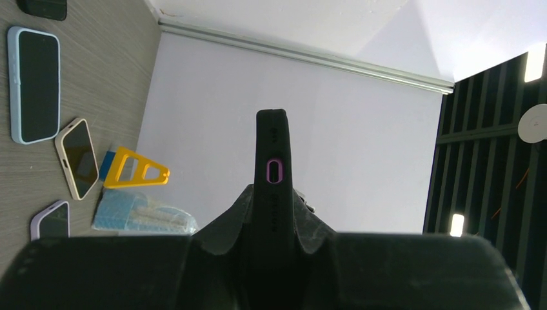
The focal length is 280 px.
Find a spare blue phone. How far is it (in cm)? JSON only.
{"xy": [33, 84], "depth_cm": 37.5}
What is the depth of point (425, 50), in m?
0.755
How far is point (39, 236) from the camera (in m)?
0.437
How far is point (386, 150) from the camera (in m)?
0.914
